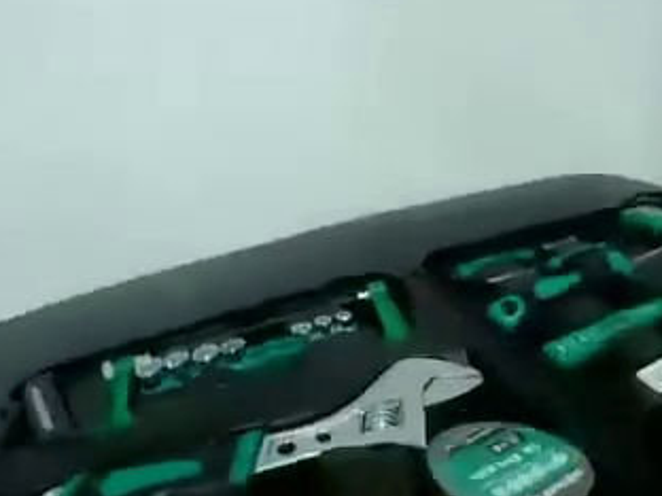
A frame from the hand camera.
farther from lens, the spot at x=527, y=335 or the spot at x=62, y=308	the spot at x=62, y=308
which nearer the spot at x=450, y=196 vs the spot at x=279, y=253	the spot at x=279, y=253
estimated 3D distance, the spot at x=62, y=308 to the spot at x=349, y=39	472mm
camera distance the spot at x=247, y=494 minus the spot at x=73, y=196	-350mm
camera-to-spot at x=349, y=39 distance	512mm
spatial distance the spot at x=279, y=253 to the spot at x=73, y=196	277mm
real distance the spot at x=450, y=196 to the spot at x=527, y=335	424mm
